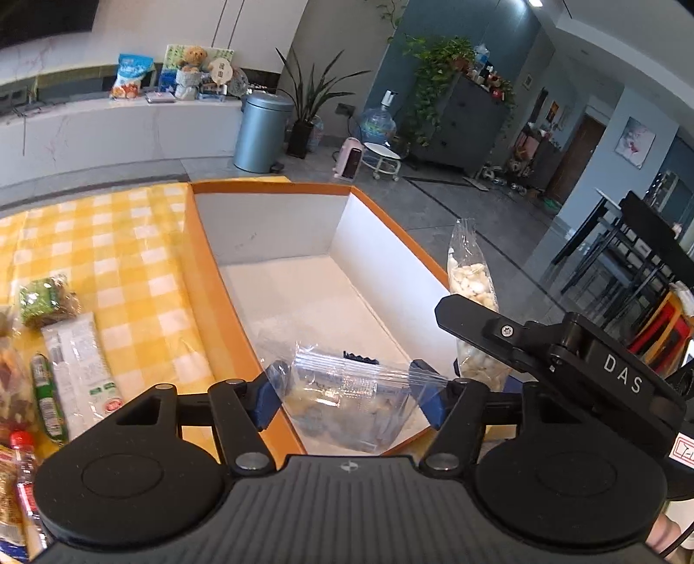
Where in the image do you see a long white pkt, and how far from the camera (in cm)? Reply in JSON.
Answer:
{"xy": [80, 369], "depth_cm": 19.5}

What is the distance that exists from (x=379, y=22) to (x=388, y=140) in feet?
2.91

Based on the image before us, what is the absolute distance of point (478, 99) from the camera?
2279 mm

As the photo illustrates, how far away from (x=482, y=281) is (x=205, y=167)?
1.57 meters

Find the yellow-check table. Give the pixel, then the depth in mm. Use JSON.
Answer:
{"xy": [109, 243], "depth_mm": 318}

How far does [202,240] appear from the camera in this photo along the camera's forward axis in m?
0.22

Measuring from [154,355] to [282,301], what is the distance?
0.502ft

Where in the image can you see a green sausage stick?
(48,399)

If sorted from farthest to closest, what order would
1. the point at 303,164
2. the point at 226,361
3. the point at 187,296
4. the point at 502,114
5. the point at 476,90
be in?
the point at 502,114
the point at 476,90
the point at 303,164
the point at 187,296
the point at 226,361

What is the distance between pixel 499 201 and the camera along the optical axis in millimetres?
2881

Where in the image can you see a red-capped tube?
(24, 473)

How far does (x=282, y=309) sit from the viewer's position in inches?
13.59

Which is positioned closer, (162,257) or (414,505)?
(414,505)

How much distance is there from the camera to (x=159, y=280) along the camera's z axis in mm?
311

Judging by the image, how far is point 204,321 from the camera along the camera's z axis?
9.90 inches

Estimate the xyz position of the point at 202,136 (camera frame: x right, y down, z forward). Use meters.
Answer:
(-0.730, -0.758, 1.357)

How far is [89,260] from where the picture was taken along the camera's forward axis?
0.29m

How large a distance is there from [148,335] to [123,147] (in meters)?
1.41

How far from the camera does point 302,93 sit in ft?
5.31

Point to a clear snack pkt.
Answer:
(347, 404)

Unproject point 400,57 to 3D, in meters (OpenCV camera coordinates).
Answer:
(0.366, -1.679, 1.873)

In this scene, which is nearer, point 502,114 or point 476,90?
point 476,90

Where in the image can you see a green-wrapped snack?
[46,302]
